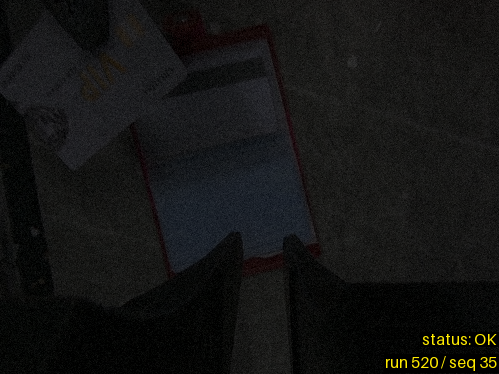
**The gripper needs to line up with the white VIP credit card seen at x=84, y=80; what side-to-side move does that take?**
81 mm to the left

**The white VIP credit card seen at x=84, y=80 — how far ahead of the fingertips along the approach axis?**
About 50 mm

